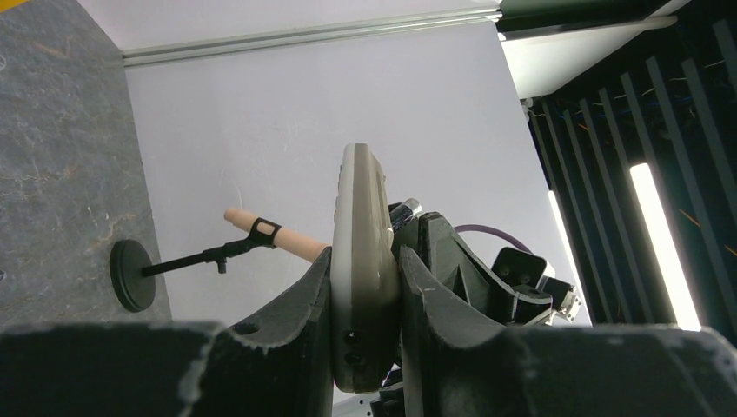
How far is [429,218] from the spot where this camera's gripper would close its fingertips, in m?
0.047

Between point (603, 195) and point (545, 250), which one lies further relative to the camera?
point (603, 195)

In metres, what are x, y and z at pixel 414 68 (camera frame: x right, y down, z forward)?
(0.104, -0.368, 0.978)

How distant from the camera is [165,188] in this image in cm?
81.6

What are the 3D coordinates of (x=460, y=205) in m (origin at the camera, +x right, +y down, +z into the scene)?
(0.213, -0.008, 0.932)

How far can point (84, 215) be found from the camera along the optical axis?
49.9 centimetres

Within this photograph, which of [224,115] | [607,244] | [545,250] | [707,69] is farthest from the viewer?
[607,244]

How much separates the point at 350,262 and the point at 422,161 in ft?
2.778

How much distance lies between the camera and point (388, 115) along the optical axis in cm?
94.2

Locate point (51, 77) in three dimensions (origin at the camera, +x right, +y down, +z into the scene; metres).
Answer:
(-0.434, -0.176, 0.499)

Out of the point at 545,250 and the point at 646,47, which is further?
the point at 646,47

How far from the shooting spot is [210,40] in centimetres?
86.8

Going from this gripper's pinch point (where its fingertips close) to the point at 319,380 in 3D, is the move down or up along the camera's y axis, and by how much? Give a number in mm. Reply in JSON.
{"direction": "down", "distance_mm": 20}

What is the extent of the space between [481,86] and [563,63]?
4.392 ft

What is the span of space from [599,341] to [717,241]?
210.7 centimetres

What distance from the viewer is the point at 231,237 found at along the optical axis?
0.829 meters

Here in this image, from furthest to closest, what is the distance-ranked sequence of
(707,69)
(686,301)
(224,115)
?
1. (686,301)
2. (707,69)
3. (224,115)

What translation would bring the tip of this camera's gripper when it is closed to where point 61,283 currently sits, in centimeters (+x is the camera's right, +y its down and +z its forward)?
(-35.4, 6.6, 27.2)

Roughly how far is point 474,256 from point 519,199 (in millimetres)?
827

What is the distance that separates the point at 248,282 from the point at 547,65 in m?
1.923

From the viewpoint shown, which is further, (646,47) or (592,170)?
(592,170)

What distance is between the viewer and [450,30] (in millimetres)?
1016

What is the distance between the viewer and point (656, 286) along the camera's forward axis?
6.537 feet

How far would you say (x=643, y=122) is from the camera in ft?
6.029

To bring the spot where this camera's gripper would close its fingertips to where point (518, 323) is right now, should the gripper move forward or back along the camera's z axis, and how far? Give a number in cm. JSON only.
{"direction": "forward", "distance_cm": 8.6}

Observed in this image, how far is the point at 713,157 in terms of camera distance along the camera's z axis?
1.586 m

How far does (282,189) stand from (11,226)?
1.721 ft
